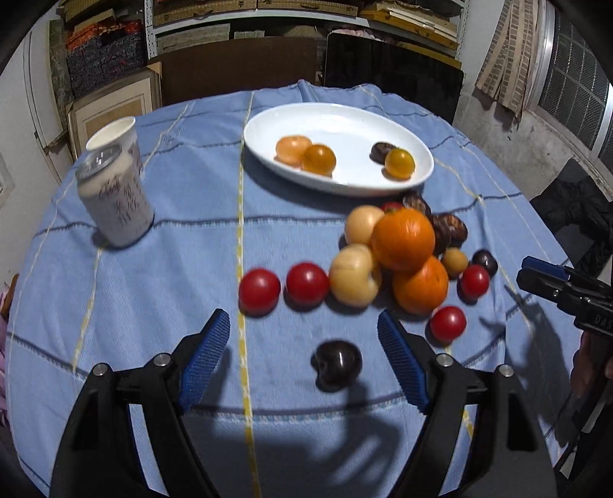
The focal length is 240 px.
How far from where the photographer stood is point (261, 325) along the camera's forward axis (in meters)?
0.16

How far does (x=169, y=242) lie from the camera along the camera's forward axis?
19.8 cm

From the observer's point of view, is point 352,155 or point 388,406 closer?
point 388,406

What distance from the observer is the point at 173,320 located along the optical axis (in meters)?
0.15

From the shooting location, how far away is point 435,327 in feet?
0.50

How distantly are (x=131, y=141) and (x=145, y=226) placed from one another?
118mm

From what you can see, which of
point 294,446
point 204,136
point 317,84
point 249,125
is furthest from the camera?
point 317,84

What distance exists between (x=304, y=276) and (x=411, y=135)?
30.5 cm

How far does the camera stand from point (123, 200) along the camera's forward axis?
0.524ft

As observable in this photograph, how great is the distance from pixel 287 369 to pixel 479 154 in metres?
0.54

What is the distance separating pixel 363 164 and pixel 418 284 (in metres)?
0.20

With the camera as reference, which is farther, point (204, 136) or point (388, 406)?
point (204, 136)

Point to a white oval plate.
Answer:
(419,174)

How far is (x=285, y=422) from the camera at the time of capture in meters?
0.12

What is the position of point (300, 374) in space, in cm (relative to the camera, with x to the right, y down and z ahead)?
(-0.2, 8.1, 14.2)

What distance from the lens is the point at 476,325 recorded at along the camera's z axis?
16.6cm

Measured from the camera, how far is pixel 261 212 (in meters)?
0.23

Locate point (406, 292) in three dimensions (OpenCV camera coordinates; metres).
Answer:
(0.073, 0.029, 0.154)
